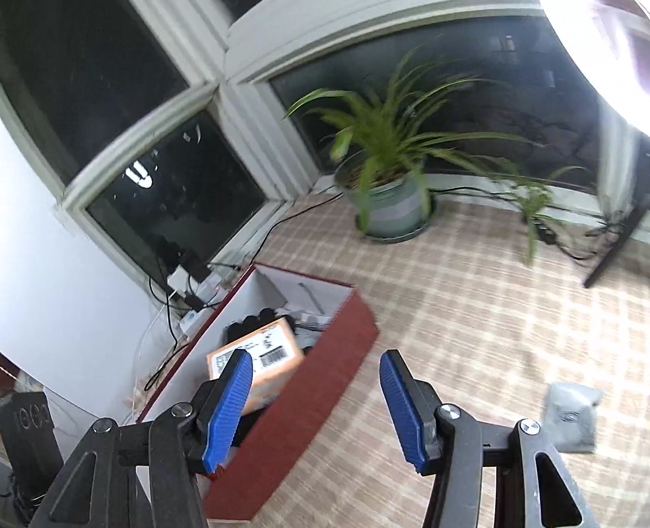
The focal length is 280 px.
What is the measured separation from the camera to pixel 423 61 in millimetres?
341

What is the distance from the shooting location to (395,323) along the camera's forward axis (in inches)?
14.25

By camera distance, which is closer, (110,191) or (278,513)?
(278,513)

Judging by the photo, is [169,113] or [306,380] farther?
[169,113]

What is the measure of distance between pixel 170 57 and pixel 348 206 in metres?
0.556

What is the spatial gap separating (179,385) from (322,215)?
1.458 ft

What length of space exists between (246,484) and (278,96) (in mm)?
708

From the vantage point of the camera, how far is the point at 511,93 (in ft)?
0.969

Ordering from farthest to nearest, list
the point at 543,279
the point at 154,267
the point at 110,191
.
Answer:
the point at 154,267 > the point at 110,191 > the point at 543,279

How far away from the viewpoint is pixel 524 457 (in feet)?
0.159

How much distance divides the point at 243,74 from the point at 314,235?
0.385 meters

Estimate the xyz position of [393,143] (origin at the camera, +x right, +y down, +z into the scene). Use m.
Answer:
(0.101, -0.178, 0.385)

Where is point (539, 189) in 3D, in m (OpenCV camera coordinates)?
(0.288, -0.105, 0.294)

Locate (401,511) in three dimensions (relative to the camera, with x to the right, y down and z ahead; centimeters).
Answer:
(8.0, 24.2, 19.4)

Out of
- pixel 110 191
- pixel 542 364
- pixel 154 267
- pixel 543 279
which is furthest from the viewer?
pixel 154 267

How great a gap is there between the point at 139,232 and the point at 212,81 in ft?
1.209

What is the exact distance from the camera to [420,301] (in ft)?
1.205

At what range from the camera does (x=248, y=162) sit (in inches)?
26.01

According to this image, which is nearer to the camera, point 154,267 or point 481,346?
point 481,346

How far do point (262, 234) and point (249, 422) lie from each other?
0.485 metres

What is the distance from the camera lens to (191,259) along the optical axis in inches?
20.51

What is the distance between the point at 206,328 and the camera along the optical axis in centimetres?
36.9

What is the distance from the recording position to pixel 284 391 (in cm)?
24.2
